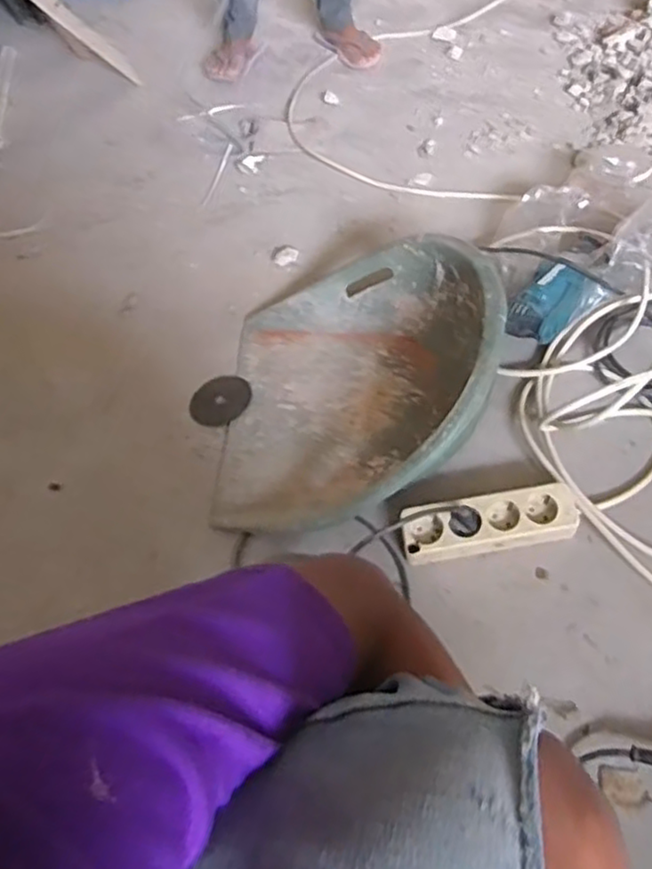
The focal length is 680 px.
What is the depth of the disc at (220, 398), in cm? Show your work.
Edge pixels: (189, 402), (250, 402)
Physical size across the view ≈ 8.8 cm
Size in the image = 250 - 189 = 61 px
Distance = focal length · physical size / size in the image = 680 · 8.8 / 61 = 98.1 cm
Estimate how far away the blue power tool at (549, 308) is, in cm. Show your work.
Edge pixels: (512, 336), (583, 272)
Physical size across the view ≈ 13.9 cm
Size in the image = √((583 - 512)² + (336 - 272)²) = 96 px
Distance = focal length · physical size / size in the image = 680 · 13.9 / 96 = 98.5 cm
